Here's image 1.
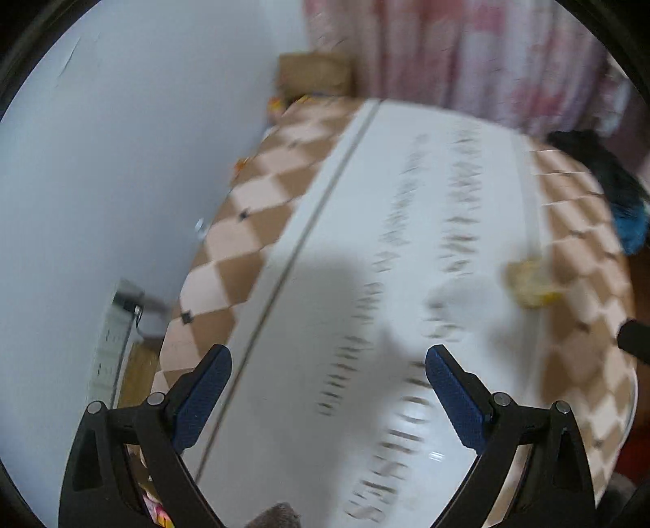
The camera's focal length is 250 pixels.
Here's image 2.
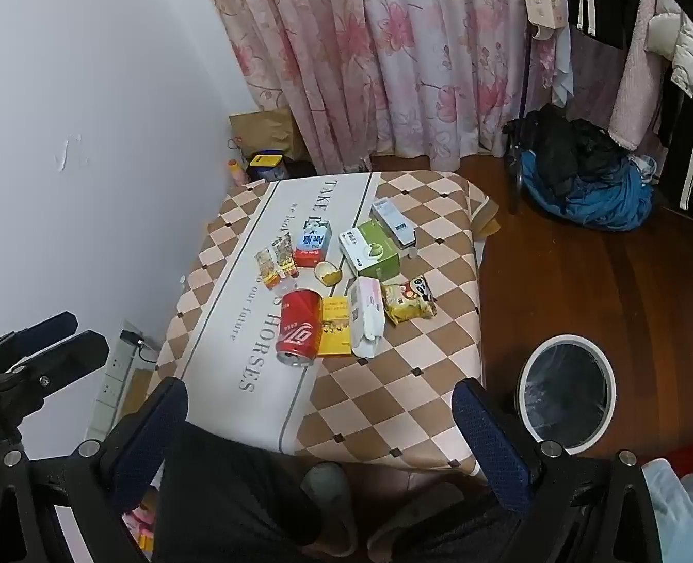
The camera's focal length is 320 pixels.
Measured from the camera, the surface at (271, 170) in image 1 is 25.6cm away.
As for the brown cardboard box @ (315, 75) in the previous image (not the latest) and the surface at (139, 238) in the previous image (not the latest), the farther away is the brown cardboard box @ (315, 75) in the previous image (not the latest).
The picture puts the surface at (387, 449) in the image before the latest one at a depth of 13.6cm.
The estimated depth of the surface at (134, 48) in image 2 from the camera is 65.5cm.
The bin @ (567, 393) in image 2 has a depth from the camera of 60.7cm.
